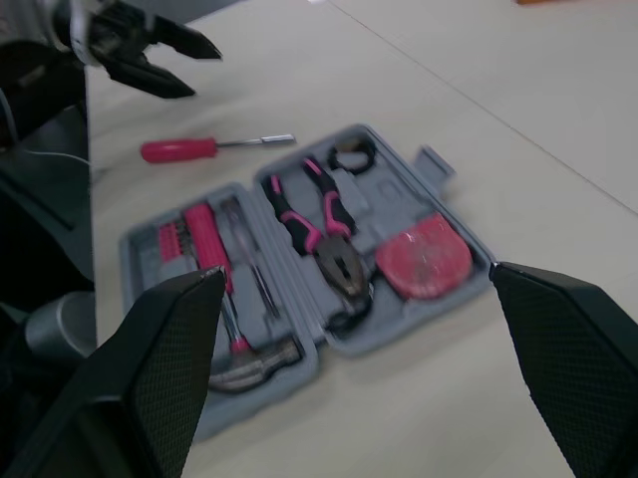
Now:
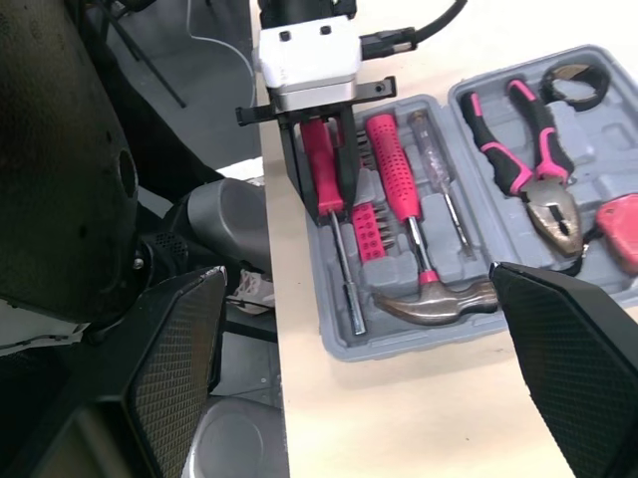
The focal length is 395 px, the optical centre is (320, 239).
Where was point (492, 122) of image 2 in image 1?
[291, 196]
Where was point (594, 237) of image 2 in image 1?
[378, 276]
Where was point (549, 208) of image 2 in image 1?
[335, 260]
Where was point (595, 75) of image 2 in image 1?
[364, 145]
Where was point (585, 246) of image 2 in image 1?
[371, 285]
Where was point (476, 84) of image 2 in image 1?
[273, 166]
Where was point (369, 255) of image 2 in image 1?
hidden
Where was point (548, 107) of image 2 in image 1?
[330, 175]
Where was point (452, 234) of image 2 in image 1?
[258, 300]
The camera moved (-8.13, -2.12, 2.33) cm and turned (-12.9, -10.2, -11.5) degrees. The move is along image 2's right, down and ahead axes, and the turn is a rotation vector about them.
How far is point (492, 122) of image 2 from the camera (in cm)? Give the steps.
In image 1: (291, 196)
Lens distortion: small
With the camera's turn undone = (291, 196) rotated by (12.9, 10.2, 11.5) degrees = (381, 104)
Parallax in x = 381 - 492 = -111 px
Pixels from centre = 381 - 320 = 61 px
Depth = (focal length · move right - pixels from centre · move ahead) / parallax = (395 · (-8.13) - 61 · 2.33) / (-111) = (-3211.35 - 142.13) / (-111) = -3353.48 / (-111) = 30.2 cm
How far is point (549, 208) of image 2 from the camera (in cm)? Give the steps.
In image 1: (335, 260)
Lens distortion: small
With the camera's turn undone = (335, 260) rotated by (12.9, 10.2, 11.5) degrees = (412, 180)
Parallax in x = 412 - 549 = -137 px
Pixels from centre = 412 - 320 = 92 px
Depth = (focal length · move right - pixels from centre · move ahead) / parallax = (395 · (-8.13) - 92 · 2.33) / (-137) = (-3211.35 - 214.36) / (-137) = -3425.71 / (-137) = 25.0 cm
